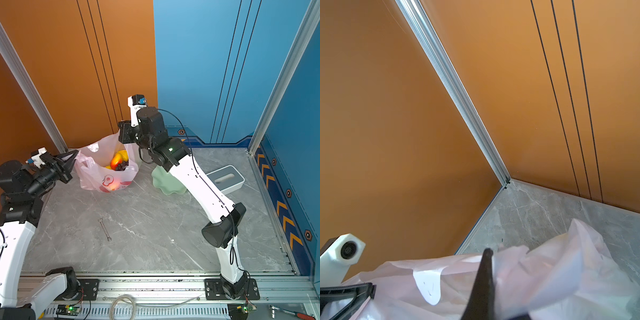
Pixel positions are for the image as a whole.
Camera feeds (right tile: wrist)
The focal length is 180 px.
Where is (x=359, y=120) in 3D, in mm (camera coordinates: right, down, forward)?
(-306, -97, 495)

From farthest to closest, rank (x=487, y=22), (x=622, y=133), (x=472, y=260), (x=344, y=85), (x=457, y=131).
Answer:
(x=457, y=131), (x=344, y=85), (x=487, y=22), (x=622, y=133), (x=472, y=260)

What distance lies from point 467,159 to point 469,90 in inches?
9.56

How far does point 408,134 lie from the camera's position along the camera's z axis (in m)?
0.57

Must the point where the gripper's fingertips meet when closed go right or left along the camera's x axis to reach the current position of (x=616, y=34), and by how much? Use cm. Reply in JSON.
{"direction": "right", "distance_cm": 22.0}

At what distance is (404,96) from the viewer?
55.2 cm

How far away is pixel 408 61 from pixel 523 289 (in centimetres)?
61.6

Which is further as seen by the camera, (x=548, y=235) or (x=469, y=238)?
(x=469, y=238)

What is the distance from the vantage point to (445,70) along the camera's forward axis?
0.59 metres

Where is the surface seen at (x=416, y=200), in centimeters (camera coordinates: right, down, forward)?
(-20.3, 12.5, 61.8)

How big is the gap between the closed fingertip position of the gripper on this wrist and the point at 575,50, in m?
0.39

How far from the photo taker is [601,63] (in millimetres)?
314

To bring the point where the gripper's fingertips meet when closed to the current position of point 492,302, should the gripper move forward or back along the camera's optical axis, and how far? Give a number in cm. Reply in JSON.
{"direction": "back", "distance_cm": 3.1}

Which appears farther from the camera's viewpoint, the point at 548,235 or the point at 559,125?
the point at 548,235

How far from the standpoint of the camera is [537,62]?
0.40 meters

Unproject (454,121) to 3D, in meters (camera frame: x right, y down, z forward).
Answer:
(-0.089, -0.132, 0.664)

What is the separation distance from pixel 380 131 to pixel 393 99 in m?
0.09

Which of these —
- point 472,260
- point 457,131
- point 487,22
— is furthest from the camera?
point 457,131

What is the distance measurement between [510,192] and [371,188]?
19.22 inches

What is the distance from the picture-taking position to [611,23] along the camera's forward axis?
26.8 centimetres

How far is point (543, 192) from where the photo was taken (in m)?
0.67

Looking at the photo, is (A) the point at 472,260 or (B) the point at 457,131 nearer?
(A) the point at 472,260

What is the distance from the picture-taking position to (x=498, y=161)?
2.603 ft

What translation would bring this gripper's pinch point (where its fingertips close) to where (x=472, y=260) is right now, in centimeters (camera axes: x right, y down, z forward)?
(-1.6, 4.7, 9.1)

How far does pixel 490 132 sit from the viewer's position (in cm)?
70.7

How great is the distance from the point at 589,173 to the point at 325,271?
0.59 m

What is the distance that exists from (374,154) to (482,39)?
0.41 m
